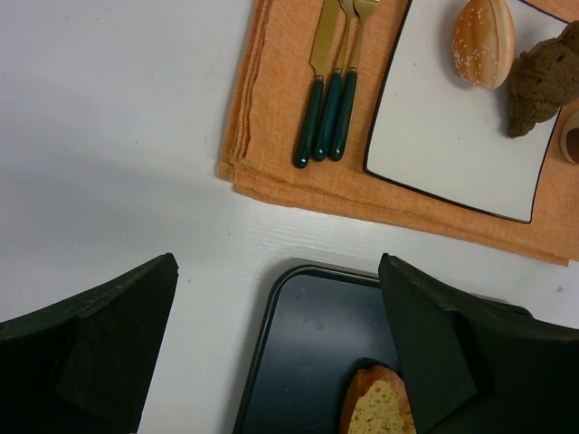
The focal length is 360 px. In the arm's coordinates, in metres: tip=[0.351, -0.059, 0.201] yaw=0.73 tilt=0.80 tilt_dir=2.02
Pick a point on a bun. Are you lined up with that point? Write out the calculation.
Bun: pixel (483, 36)
Going straight down, the gripper lands at: (229, 215)
Offset right in the image ~ 0.219 m
Offset up in the image ~ 0.157 m
Image right, in the arm's axes = (cos(yaw), sin(yaw)) = (cos(0.73), sin(0.73)) = (0.745, 0.667)
Image up, in the arm's axes = (-sin(yaw), cos(yaw)) = (-0.667, 0.745)
Move = offset right * image right + offset up * image up = 0.219 * (0.745, 0.667) + 0.157 * (-0.667, 0.745) = (0.058, 0.263) m
Target = tip + move = (0.351, -0.059) + (0.058, 0.263) = (0.409, 0.204) m
Distance to move = sqrt(0.058**2 + 0.263**2) = 0.269 m
Lined up (within 0.02 m)? 0.269 >= 0.02, so no
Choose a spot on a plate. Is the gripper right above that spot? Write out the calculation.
Plate: pixel (439, 142)
Going straight down, the gripper lands at: (229, 215)
Offset right in the image ~ 0.213 m
Offset up in the image ~ 0.070 m
Image right, in the arm's axes = (cos(yaw), sin(yaw)) = (cos(0.73), sin(0.73)) = (0.745, 0.667)
Image up, in the arm's axes = (-sin(yaw), cos(yaw)) = (-0.667, 0.745)
Move = offset right * image right + offset up * image up = 0.213 * (0.745, 0.667) + 0.070 * (-0.667, 0.745) = (0.112, 0.194) m
Target = tip + move = (0.351, -0.059) + (0.112, 0.194) = (0.463, 0.135) m
Distance to move = sqrt(0.112**2 + 0.194**2) = 0.224 m
Lined up (within 0.02 m)? 0.224 >= 0.02, so no
